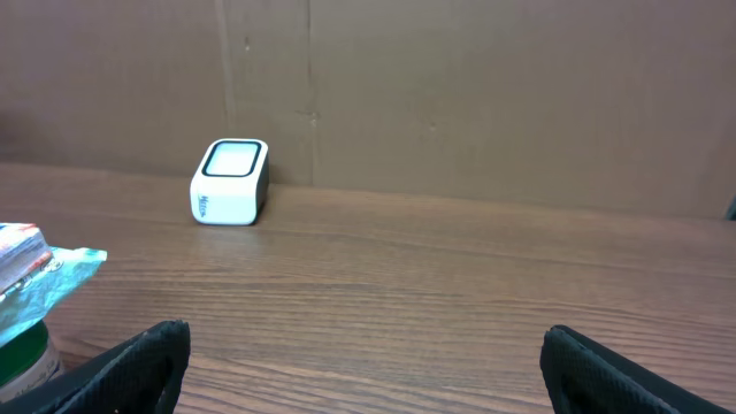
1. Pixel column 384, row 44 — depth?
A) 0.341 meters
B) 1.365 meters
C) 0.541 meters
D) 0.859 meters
C) 0.541 meters
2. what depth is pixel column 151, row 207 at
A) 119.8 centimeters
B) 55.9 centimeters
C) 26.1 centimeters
B) 55.9 centimeters
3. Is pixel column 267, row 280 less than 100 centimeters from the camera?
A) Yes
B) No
A) Yes
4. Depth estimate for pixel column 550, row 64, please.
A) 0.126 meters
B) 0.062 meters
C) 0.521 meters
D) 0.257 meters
C) 0.521 meters
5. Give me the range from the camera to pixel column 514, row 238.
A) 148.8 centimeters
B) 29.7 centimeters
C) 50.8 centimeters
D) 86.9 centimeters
C) 50.8 centimeters
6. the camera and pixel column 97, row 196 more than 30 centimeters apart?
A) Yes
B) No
A) Yes
